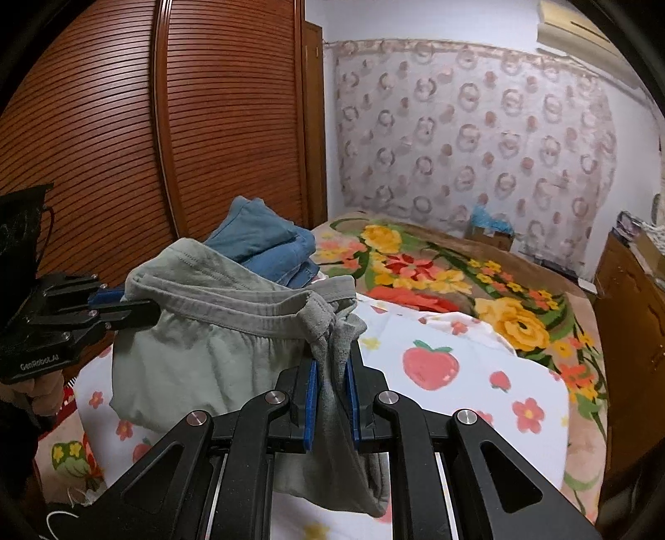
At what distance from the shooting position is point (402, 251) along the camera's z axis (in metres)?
1.055

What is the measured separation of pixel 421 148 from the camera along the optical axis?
5.191 feet

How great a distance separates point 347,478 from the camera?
97 millimetres

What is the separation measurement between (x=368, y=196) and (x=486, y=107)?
47.55 inches

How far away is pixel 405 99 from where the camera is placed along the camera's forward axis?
1444 mm

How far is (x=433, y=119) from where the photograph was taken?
1.421 meters

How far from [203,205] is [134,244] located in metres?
0.299

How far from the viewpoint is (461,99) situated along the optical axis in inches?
48.38

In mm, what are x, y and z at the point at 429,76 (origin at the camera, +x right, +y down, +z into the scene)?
(684, -1438, 1249)

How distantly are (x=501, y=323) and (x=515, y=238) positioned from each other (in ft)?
3.758

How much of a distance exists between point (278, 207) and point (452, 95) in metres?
1.400

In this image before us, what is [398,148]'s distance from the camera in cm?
168.2

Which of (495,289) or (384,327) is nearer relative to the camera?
(384,327)

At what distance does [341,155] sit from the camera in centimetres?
197.8

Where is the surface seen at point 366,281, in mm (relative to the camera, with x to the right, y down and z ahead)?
(123, -14, 883)

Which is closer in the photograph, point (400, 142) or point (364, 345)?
point (364, 345)

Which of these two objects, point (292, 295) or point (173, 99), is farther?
point (173, 99)

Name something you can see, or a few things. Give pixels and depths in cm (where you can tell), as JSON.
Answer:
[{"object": "floral blanket", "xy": [437, 270], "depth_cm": 93.9}, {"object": "slatted wooden wardrobe", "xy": [104, 125]}, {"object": "pants", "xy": [200, 357], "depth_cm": 14.9}, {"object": "white strawberry-print sheet", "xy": [457, 374], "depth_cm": 25.8}]
